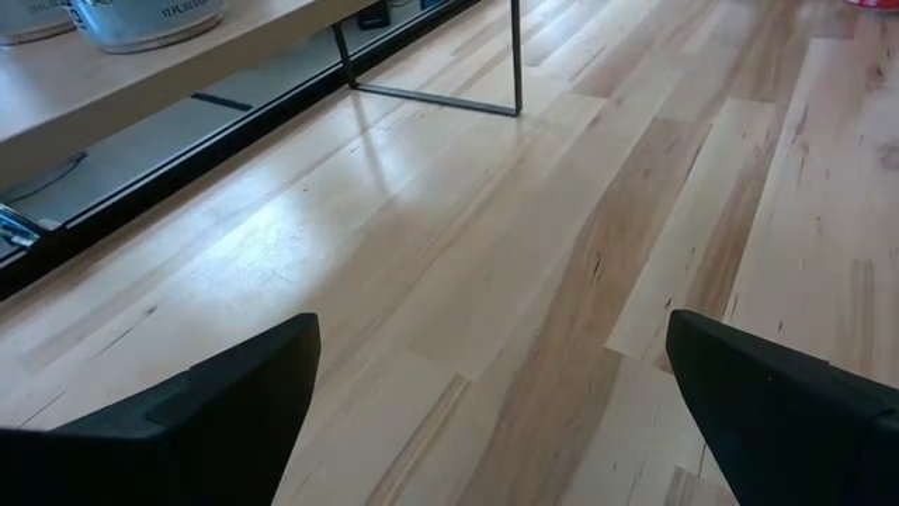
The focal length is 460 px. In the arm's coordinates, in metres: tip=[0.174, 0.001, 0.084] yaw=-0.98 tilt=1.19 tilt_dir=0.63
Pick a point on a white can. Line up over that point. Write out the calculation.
White can: at (129, 26)
Where the gripper would land: (508, 499)
Error right in the image: about -0.126 m
Error up in the image: about 0.117 m
Image right, in the arm's axes = (cos(yaw), sin(yaw)) = (cos(-0.98), sin(-0.98)) = (0.557, -0.830)
Image up, in the arm's axes = (-sin(yaw), cos(yaw)) = (0.830, 0.557)
Move = error right * image right + error up * image up = -0.126 * (0.557, -0.830) + 0.117 * (0.830, 0.557) = (0.027, 0.170) m
New position = tip + move = (0.174, 0.001) + (0.027, 0.170) = (0.201, 0.171) m
Distance to move = sqrt(0.027^2 + 0.170^2) = 0.172 m
Lined up to begin with (within 0.02 m)? 0.172 >= 0.02, so no
